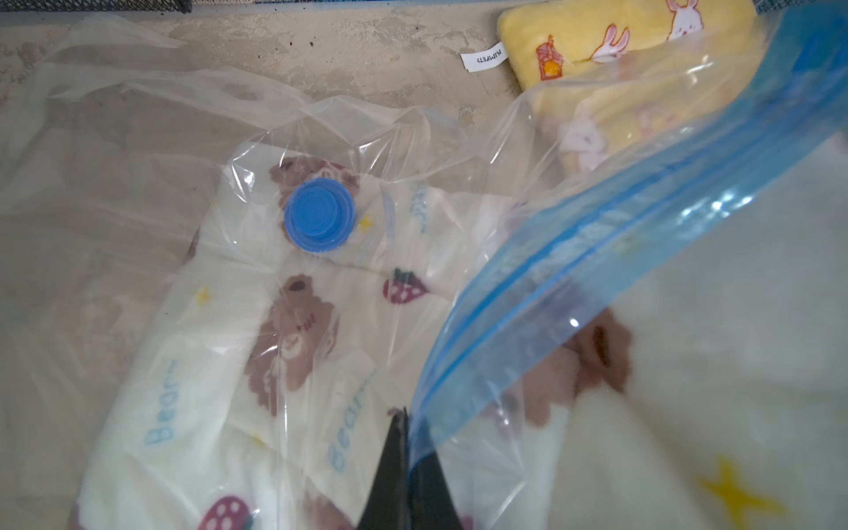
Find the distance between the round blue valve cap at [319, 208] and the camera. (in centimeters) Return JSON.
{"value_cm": 22.6}
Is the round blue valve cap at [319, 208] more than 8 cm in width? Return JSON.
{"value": false}
